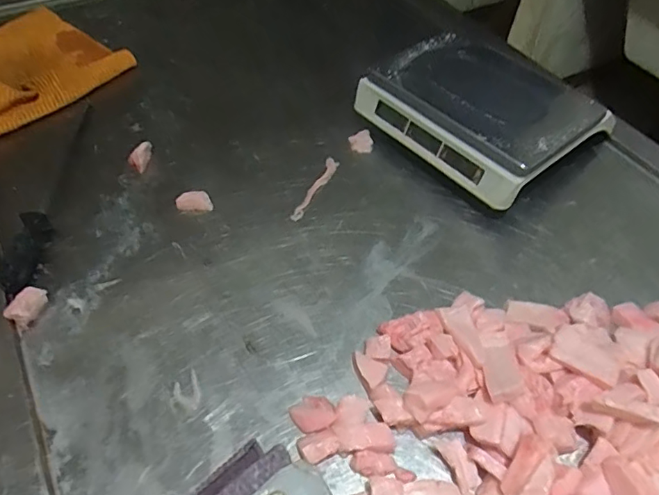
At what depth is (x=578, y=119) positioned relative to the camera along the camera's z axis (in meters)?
0.763

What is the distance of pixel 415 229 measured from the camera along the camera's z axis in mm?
749

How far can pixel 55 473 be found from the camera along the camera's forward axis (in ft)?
1.742

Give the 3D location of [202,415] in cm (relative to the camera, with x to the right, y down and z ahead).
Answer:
(-14.6, 19.3, 58.0)

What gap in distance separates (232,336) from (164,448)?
0.494ft

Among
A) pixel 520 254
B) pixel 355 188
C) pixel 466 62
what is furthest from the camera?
pixel 466 62

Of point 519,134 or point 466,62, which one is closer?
point 519,134

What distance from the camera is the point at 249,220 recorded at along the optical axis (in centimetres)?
75.7

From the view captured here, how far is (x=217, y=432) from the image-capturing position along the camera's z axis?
57.0 centimetres

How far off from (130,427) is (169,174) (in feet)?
1.270

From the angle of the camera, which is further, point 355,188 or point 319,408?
point 355,188

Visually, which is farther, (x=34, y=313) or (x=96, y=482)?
(x=34, y=313)

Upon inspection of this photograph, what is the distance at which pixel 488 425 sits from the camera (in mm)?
543

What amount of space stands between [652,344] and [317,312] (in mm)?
407

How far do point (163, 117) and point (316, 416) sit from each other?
623 millimetres

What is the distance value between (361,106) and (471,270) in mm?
345

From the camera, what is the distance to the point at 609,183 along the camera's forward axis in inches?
32.57

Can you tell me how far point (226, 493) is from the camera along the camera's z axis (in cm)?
50.1

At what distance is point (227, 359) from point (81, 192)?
380mm

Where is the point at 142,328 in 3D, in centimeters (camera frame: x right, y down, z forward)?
(-23.7, 10.3, 64.1)

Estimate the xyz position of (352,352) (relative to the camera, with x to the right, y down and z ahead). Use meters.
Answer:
(0.028, 0.128, 0.616)

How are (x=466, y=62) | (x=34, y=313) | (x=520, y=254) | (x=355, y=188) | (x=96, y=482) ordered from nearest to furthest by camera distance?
(x=96, y=482) < (x=34, y=313) < (x=520, y=254) < (x=355, y=188) < (x=466, y=62)

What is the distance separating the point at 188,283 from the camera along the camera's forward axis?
0.686 metres
